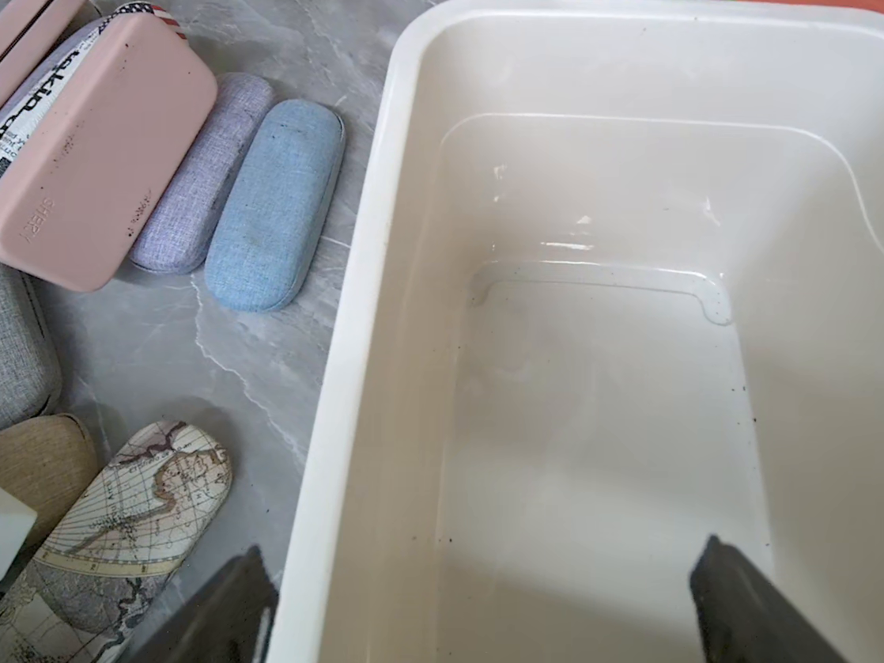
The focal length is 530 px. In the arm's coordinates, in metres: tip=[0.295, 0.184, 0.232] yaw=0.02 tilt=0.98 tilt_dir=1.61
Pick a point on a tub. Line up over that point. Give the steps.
Tub: at (655, 11)
Spot straight below the gripper: (479, 599)
Error right in the image ≈ 0.074 m
Error up in the image ≈ 0.192 m
Image right, in the arm's axes = (cos(yaw), sin(yaw)) = (cos(0.02), sin(0.02)) = (1.000, 0.020)
Image up, in the arm's axes = (-sin(yaw), cos(yaw)) = (-0.020, 1.000)
Move = error right × image right + error up × image up = 0.074 × (1.000, 0.020) + 0.192 × (-0.020, 1.000) = (0.070, 0.193) m
Goal = tip + move = (0.295, 0.184) + (0.070, 0.193) = (0.365, 0.377) m
Length of the move = √(0.070² + 0.193²) = 0.205 m
Lined up before moving (within 0.02 m)? 0.205 ≥ 0.02, so no
